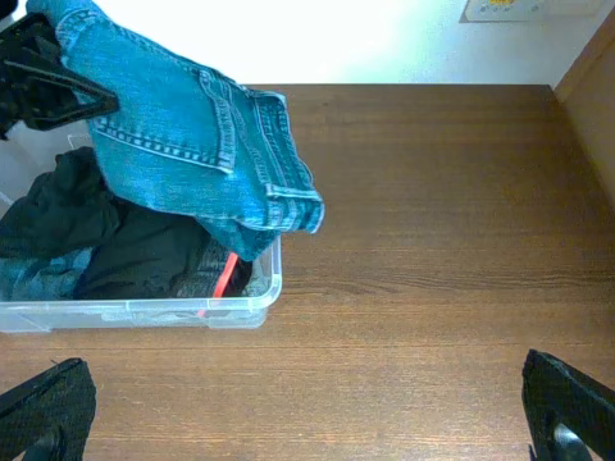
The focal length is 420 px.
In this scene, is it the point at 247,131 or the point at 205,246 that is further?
the point at 205,246

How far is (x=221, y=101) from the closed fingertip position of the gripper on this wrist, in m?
0.326

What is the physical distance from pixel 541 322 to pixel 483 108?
0.410 metres

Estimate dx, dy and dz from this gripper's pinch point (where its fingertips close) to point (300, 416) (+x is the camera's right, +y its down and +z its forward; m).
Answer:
(-0.005, 0.186, 0.396)

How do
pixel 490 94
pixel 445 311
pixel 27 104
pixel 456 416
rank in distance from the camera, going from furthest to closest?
pixel 490 94, pixel 445 311, pixel 456 416, pixel 27 104

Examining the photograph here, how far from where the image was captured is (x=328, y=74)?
779mm

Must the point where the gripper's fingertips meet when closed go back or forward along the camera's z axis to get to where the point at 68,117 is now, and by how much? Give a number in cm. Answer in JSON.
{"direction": "forward", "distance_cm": 23.8}

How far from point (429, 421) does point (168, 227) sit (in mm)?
385

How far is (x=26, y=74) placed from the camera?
304 mm

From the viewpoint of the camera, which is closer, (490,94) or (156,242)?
(156,242)

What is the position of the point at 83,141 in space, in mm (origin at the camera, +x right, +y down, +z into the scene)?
(-310, -123, 561)

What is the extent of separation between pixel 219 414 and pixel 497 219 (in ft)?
1.617

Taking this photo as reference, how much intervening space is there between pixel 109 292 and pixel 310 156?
381 millimetres

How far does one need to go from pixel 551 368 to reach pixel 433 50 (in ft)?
2.535

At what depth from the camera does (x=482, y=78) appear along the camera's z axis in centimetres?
81.2

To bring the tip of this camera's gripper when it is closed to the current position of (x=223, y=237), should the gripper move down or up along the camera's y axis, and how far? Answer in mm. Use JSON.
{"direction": "up", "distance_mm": 27}

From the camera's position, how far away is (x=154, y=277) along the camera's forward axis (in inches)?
18.38

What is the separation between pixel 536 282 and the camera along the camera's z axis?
23.82 inches

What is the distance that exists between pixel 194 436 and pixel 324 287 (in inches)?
9.61

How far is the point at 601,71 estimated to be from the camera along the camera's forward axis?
0.745 m

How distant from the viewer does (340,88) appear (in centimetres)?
78.7

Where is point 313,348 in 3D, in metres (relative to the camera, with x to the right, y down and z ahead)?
(0.007, 0.151, 0.533)

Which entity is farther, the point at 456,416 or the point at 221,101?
the point at 456,416

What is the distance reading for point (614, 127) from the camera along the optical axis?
71.2cm

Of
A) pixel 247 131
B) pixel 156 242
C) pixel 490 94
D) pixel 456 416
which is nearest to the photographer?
pixel 247 131

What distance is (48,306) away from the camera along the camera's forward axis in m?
0.403

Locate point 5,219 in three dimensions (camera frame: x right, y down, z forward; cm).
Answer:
(-35.6, -1.3, 47.3)
